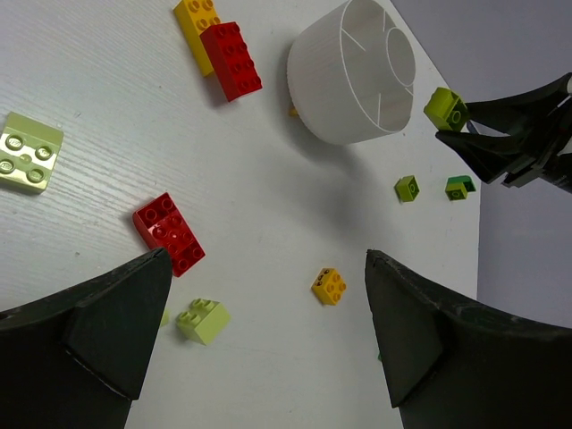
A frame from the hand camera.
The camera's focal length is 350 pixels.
Prompt: Next: the spot at pixel x=74, y=214 or the spot at pixel x=414, y=263, which is closer to the camera?
Response: The spot at pixel x=74, y=214

Prompt: Which is the more distant of the spot at pixel x=82, y=80 and the spot at pixel x=132, y=386?
Response: The spot at pixel x=82, y=80

Prompt: camera to the spot at pixel x=124, y=92 distance pls
Response: Roughly 284 mm

Prompt: Could you check if the spot at pixel x=105, y=138 is closer to the camera than 390 mm?
Response: Yes

Prompt: Say the depth of the spot at pixel x=472, y=354.
Response: Roughly 66 mm

